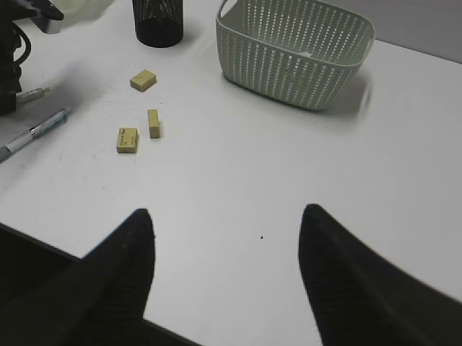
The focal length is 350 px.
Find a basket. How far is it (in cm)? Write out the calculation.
Location: (296, 54)
Edge pixels: (217, 23), (357, 70)
Apparent size = √((357 - 217)² + (70 - 23)²) = 148 px
Physical size ≈ 18.7 cm
Distance from the camera = focal length × physical size / apparent size = 350 × 18.7 / 148 = 44.2 cm
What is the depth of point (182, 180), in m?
0.41
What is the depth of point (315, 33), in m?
0.56
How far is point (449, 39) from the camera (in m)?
0.60
